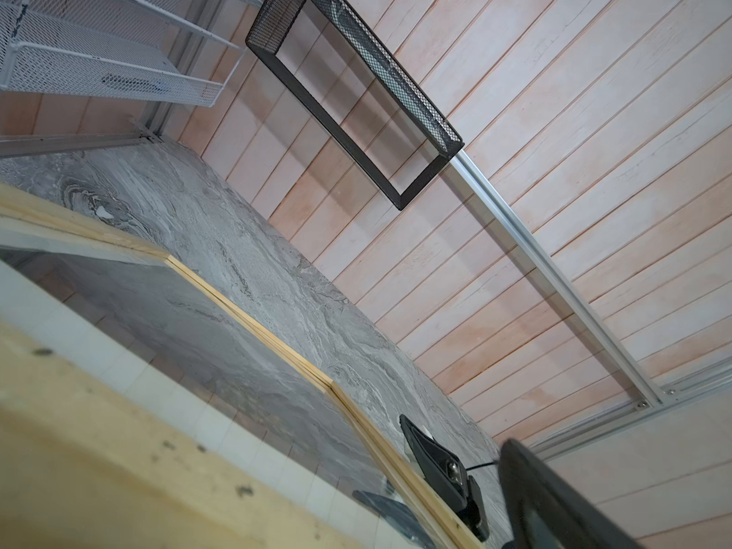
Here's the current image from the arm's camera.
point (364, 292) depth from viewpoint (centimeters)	74.9
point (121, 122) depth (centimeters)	56.7
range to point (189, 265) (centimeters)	45.5
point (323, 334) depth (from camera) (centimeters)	59.4
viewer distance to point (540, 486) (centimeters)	7.6
